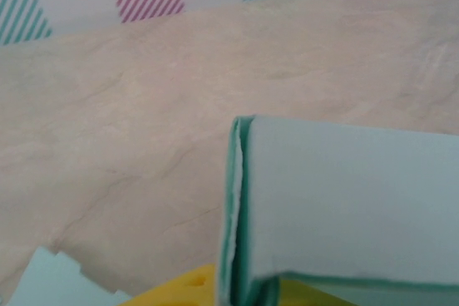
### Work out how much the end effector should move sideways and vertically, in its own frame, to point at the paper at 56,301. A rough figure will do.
10 centimetres to the left and 8 centimetres down.

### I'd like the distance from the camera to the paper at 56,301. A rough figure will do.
19 centimetres.

